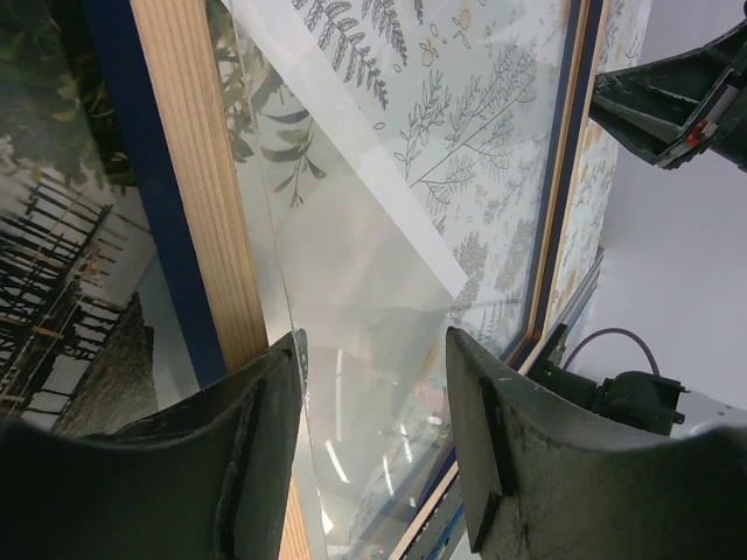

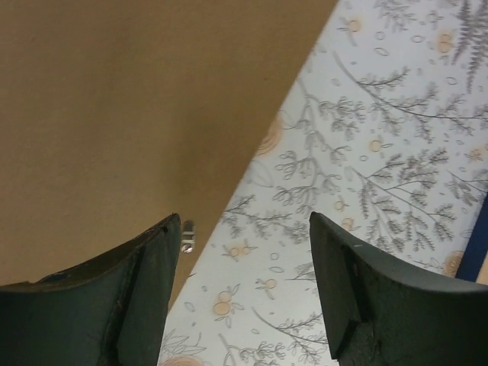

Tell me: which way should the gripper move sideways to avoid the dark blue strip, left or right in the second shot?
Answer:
Left.
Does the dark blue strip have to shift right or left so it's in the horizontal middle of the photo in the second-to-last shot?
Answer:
Right.
